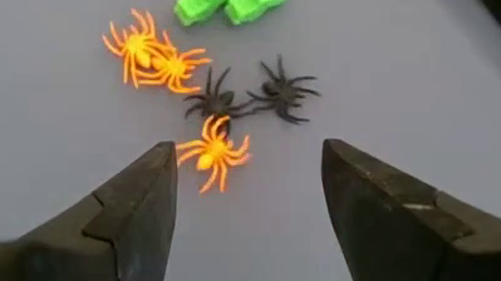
* **fingertips to the orange spider at x=212, y=151 along approach axis:** 73 millimetres.
* **fingertips to the black spiders at x=284, y=94 along approach axis:** 95 millimetres.
* **the black spiders at x=284, y=94 horizontal side vs hand:** Right.
* **lateral move to align with the orange spider at x=212, y=151:** 9 millimetres left.
